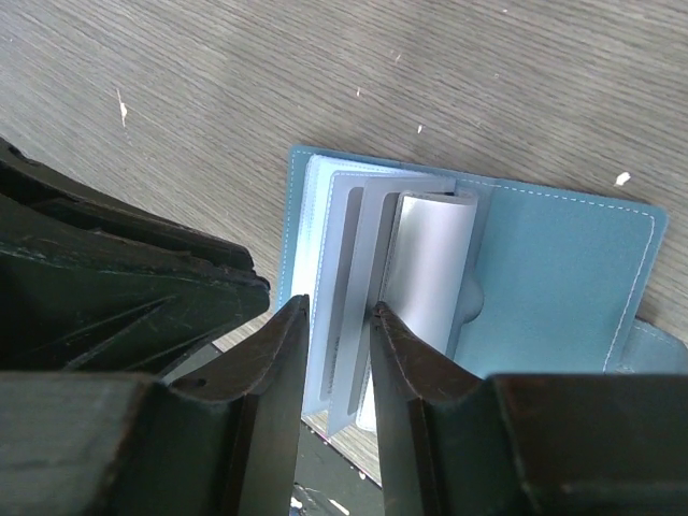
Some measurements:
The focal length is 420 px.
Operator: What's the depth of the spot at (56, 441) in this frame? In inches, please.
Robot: Around 1.2 in.
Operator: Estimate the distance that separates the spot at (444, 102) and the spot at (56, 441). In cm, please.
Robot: Roughly 17.7 cm.
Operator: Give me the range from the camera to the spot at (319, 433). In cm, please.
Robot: That's 24.0 cm.
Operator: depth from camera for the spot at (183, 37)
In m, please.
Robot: 0.234 m.
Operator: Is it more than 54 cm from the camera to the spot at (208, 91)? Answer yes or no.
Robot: No.
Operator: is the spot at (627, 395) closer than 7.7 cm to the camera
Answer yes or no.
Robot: Yes.
